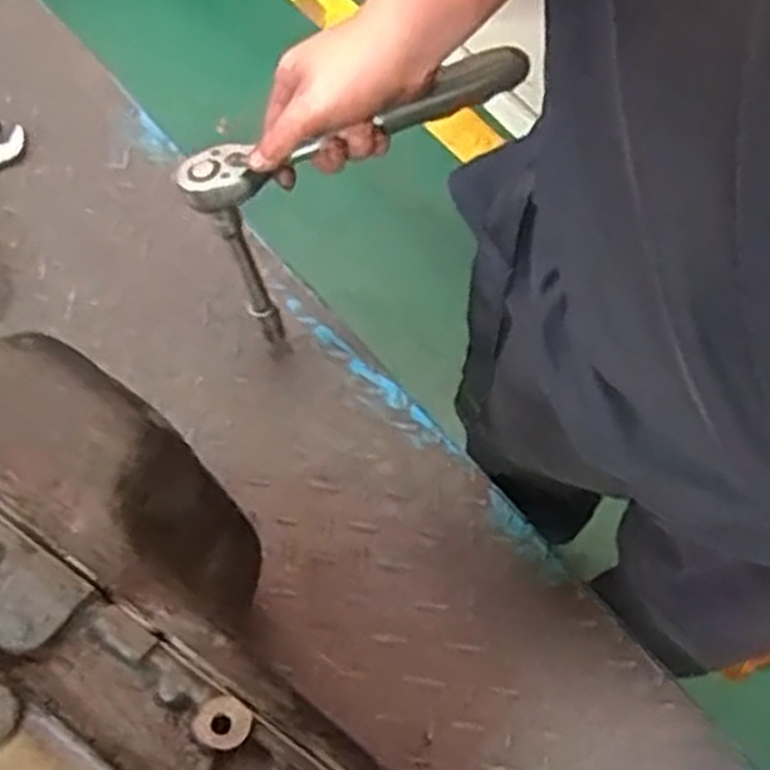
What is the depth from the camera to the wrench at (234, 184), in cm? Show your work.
Edges: (527, 54), (264, 337)
Real size across the view ≈ 28.1 cm
Apparent size = √((527 - 264)² + (337 - 54)²) = 386 px
Focal length ≈ 930 px
Distance from the camera = focal length × real size / apparent size = 930 × 28.1 / 386 = 67.7 cm
